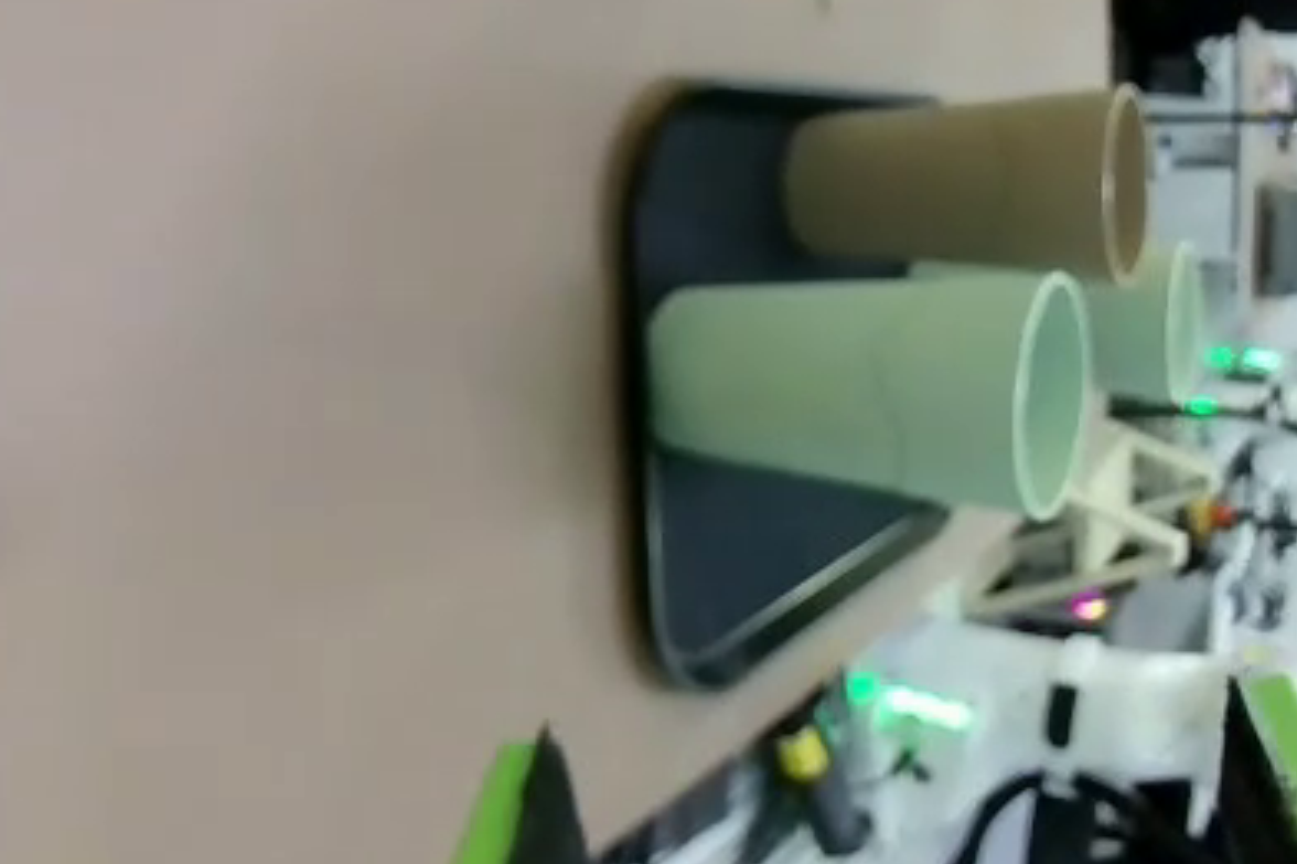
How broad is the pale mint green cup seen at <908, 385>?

Approx. 7.3 centimetres.

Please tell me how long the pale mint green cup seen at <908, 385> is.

Approx. 17.1 centimetres.

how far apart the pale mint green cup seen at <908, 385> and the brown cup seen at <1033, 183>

Approx. 12.6 centimetres.

